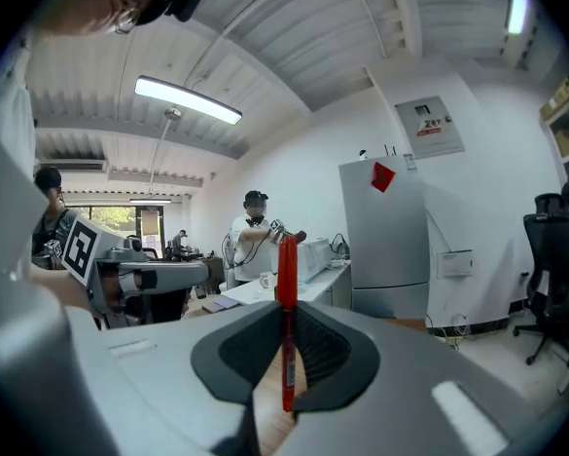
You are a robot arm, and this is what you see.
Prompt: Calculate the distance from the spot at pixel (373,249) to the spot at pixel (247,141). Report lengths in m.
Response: It comes to 2.75 m.

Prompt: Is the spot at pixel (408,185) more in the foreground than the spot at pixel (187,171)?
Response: yep

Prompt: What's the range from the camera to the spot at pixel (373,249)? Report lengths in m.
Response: 0.82 m, roughly.

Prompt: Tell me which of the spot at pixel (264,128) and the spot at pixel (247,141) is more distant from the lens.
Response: The spot at pixel (247,141), it's more distant.

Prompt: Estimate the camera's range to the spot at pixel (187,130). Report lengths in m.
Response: Estimated at 1.89 m.

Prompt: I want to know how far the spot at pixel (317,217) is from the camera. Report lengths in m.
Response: Looks like 1.76 m.

